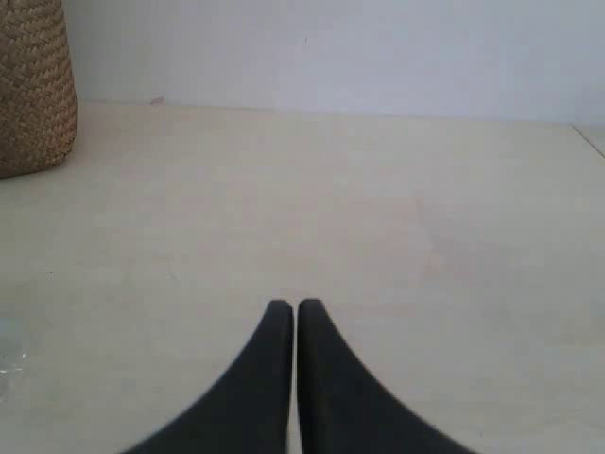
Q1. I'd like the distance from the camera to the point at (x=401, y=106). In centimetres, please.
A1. About 67.5 cm.

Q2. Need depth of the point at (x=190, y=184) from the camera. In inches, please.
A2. About 19.9 in.

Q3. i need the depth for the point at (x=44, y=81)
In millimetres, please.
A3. About 477 mm.

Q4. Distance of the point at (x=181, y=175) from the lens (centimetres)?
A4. About 52.1 cm.

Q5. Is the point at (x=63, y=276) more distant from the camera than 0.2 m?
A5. Yes.

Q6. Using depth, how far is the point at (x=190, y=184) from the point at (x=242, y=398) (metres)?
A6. About 0.450 m.

